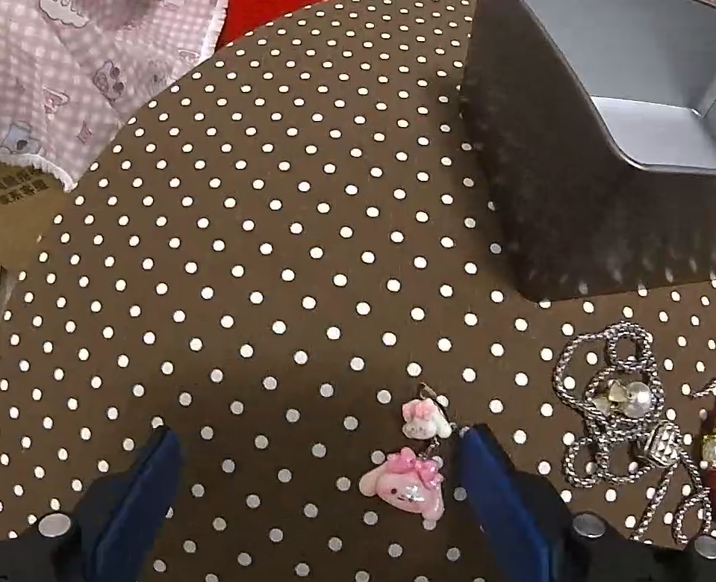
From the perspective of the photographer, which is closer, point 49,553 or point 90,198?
point 49,553

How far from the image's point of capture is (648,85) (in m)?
0.164

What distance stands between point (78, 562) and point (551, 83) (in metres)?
0.143

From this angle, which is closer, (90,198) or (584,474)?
(584,474)

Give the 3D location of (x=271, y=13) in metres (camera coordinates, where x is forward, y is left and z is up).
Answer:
(0.938, 0.192, 0.666)

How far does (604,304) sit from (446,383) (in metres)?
0.063

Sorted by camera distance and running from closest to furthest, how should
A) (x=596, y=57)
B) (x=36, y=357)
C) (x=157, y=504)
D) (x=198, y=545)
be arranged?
(x=157, y=504) < (x=198, y=545) < (x=36, y=357) < (x=596, y=57)

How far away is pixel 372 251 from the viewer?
14.6cm

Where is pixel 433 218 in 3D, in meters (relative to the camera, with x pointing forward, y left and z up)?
(0.152, -0.025, 0.024)

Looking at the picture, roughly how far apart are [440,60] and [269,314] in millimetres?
138

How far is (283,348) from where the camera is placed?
0.437ft

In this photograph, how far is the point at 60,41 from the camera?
0.445 metres

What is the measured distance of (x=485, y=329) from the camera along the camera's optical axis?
13.6 cm

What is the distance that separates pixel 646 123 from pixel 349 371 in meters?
0.171

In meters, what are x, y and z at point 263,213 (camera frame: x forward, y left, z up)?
(0.153, 0.032, 0.027)

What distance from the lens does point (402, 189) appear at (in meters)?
0.157

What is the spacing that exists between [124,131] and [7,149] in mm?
606

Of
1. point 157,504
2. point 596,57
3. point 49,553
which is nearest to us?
point 49,553

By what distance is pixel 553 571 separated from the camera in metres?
0.063

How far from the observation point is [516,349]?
0.133 meters

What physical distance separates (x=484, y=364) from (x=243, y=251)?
0.084 meters

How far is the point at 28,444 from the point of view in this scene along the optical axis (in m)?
0.118

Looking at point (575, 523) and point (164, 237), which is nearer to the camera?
point (575, 523)
